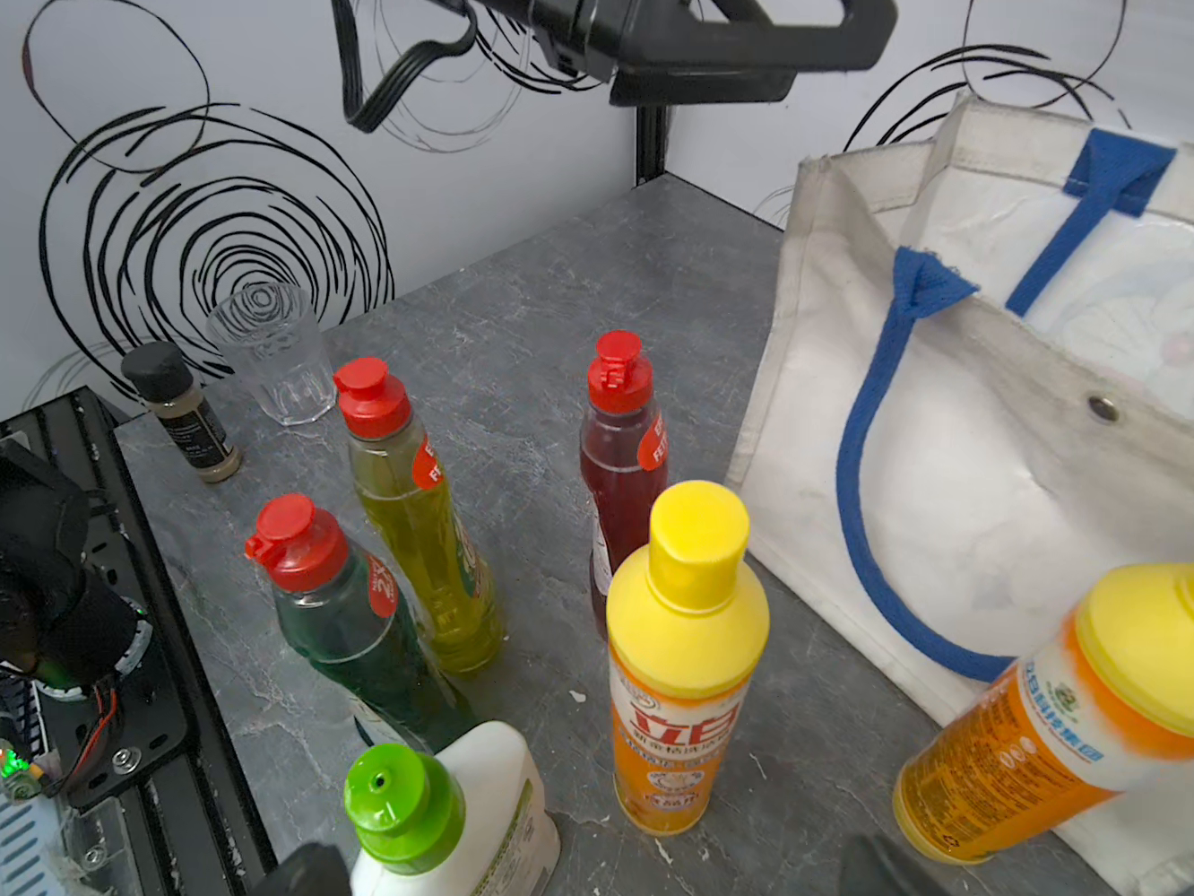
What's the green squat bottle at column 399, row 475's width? Around 0.038 m
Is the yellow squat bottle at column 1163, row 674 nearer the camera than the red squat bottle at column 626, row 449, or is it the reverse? The yellow squat bottle
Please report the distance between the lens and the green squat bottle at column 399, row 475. Around 0.288 m
